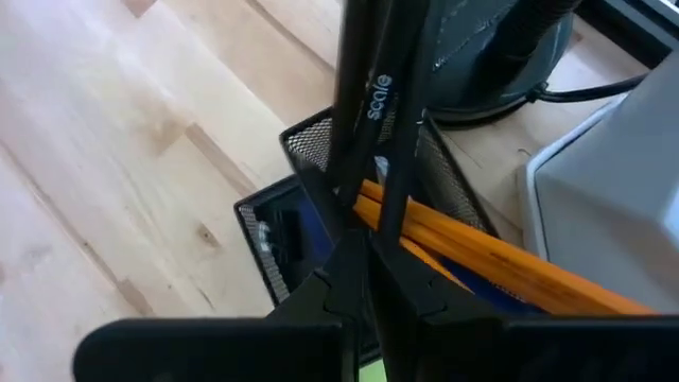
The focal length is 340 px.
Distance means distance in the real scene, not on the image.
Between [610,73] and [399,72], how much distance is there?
0.621 feet

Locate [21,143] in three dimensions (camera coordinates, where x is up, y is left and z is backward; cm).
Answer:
(3.5, 24.4, -26.4)

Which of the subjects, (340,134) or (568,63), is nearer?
(340,134)

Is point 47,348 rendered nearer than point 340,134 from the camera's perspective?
No

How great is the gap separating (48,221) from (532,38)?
0.33 m

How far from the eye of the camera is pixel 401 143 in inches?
4.18

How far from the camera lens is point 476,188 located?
0.22 meters

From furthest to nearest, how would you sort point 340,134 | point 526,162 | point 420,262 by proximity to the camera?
point 526,162
point 340,134
point 420,262

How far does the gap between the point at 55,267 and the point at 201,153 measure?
0.14 m

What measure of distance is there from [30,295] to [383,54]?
301 millimetres

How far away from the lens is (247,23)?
0.819 ft

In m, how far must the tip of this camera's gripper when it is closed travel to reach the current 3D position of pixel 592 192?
0.08

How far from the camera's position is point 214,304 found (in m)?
0.23

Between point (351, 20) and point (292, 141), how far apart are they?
0.05 m

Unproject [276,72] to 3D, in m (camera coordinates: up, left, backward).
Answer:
(0.082, 0.043, -0.242)

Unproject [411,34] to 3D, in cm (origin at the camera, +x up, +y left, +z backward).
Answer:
(4.2, -2.0, -9.4)

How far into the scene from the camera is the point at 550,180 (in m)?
0.17

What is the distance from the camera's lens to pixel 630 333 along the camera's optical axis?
0.04 m

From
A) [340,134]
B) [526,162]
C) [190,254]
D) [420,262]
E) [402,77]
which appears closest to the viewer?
[420,262]

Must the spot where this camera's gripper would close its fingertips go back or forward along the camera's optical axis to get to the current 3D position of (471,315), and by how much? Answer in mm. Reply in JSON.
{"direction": "back", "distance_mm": 51}

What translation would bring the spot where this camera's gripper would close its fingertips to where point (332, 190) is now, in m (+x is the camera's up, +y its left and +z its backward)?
(0.018, 0.012, -0.025)

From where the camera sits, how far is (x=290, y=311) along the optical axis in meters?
0.06

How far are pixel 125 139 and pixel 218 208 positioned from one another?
0.09 m

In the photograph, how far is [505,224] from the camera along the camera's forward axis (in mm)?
211

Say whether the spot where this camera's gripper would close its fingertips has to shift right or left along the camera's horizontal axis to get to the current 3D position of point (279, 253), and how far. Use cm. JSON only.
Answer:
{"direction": "left", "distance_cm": 4.7}

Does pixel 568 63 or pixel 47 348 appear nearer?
pixel 568 63

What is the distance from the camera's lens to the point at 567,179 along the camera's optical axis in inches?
5.76
